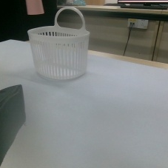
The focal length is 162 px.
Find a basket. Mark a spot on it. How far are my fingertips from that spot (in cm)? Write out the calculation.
Where the fingertips would meet: at (100, 88), depth ≈ 11.2 cm
Basket: at (58, 53), depth ≈ 31.3 cm
Forward = object depth − fingertip depth = 31.3 − 11.2 = 20.1 cm
Right of the fingertips ≈ -6.5 cm
Down from the fingertips ≈ -5.6 cm
Distance = √(forward² + right² + down²) = √(20.1² + (-6.5)² + (-5.6)²) = 21.9 cm
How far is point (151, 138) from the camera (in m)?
0.205
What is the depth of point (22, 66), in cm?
41.2
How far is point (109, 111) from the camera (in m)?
0.254
